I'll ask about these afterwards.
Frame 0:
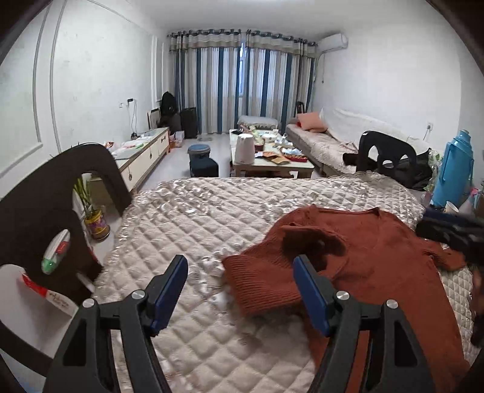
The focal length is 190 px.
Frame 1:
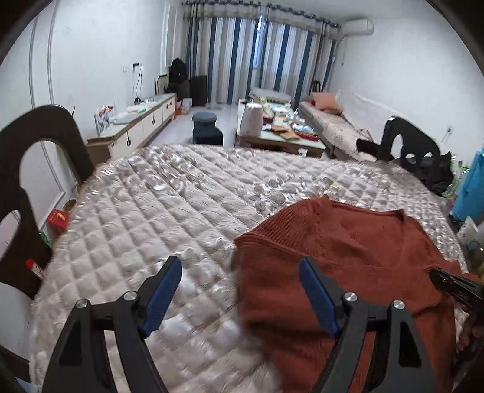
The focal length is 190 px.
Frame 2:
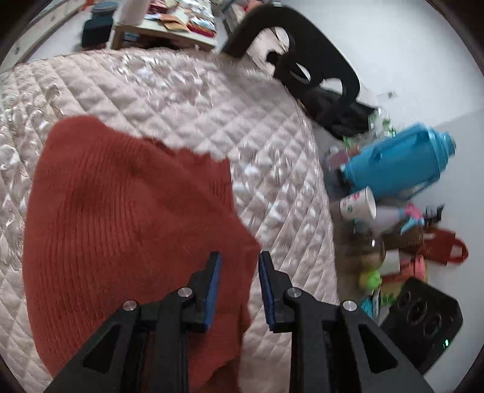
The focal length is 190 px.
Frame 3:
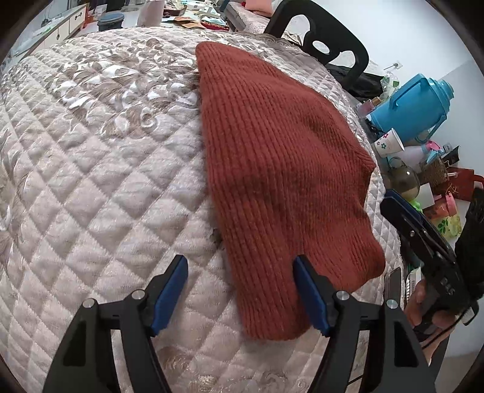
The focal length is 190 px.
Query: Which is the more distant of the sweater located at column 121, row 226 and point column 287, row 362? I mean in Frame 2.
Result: point column 287, row 362
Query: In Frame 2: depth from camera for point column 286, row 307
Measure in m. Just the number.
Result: 0.074
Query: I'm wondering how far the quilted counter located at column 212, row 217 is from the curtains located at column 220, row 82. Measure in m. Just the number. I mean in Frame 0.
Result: 3.955
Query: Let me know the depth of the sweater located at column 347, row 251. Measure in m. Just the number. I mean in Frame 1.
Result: 0.194
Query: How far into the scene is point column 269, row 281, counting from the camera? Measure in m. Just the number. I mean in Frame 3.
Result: 0.103
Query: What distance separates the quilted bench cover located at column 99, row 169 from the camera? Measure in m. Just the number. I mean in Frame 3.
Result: 0.111
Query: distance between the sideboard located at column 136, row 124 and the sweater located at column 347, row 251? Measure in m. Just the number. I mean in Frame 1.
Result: 1.842
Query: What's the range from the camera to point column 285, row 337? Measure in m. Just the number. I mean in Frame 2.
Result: 0.206
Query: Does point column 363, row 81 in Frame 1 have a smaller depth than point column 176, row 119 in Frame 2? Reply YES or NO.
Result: NO
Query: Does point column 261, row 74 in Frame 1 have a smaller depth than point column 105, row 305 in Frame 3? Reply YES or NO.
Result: NO
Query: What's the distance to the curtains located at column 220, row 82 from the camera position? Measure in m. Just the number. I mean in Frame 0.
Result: 3.267
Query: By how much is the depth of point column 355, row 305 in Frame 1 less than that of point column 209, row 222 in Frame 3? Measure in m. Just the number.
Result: 0.071
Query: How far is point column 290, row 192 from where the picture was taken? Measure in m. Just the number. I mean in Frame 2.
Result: 0.269
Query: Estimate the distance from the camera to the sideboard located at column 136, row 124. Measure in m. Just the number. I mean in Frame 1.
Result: 1.418
